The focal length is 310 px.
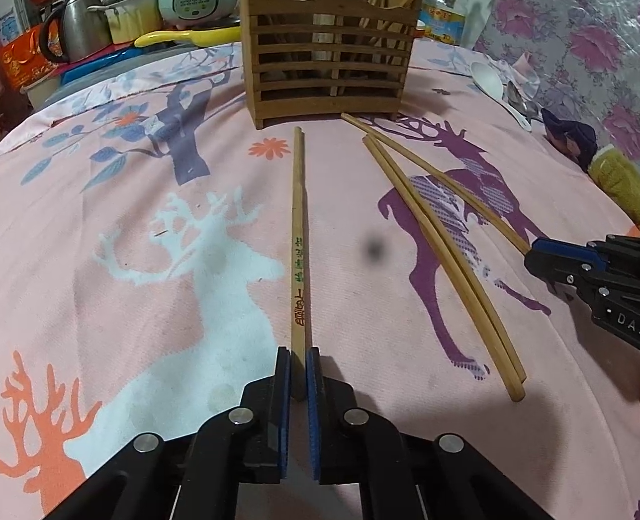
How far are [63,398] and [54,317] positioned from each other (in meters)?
0.047

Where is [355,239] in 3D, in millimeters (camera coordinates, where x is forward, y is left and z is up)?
(169, -20, 11)

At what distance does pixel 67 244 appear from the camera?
0.143 m

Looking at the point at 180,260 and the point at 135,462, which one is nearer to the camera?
the point at 135,462

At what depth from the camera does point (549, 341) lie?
0.141 metres

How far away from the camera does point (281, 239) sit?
0.163m

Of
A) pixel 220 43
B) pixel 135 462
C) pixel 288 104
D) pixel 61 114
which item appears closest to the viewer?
pixel 135 462

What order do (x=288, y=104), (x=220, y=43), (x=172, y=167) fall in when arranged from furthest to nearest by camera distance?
(x=220, y=43), (x=288, y=104), (x=172, y=167)

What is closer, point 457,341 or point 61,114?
point 457,341

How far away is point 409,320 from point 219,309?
0.295ft

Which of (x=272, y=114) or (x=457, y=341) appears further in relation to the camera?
(x=272, y=114)

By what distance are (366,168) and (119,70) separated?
0.564m

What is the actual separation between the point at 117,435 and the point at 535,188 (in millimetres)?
349

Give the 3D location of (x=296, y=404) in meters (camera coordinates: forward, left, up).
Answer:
(0.113, 0.009, -0.058)

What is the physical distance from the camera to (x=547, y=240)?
0.174 m

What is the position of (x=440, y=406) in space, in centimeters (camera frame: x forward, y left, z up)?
(11.7, -5.4, -6.4)

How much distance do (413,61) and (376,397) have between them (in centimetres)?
51.5

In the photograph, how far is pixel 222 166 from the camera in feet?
0.645

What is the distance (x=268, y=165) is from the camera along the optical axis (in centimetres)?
20.2

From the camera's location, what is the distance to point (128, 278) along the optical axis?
5.37 inches

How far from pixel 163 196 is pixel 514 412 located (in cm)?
23.5

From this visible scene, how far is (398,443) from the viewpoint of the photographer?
0.064m

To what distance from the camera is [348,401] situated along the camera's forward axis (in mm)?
87
